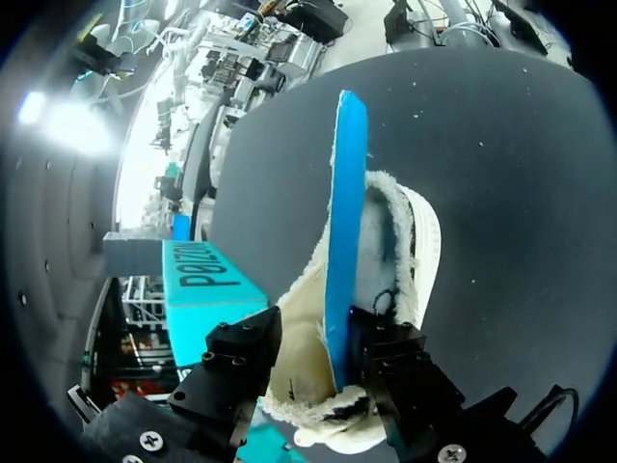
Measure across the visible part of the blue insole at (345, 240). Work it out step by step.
Physical size ≈ 1.3 cm
Endpoints: (328, 239), (358, 241)
Size in pixels = √((358 − 328)² + (241 − 239)²) = 30 px
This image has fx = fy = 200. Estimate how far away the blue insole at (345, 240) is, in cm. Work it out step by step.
Depth = focal length × physical size ÷ size in pixels = 200 × 1.3 ÷ 30 = 8.7 cm
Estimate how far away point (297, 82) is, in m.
1.48
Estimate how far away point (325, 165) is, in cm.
22.6
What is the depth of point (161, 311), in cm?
295.5
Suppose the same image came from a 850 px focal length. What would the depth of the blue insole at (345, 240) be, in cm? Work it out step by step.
Depth = focal length × physical size ÷ size in pixels = 850 × 1.3 ÷ 30 = 36.8 cm
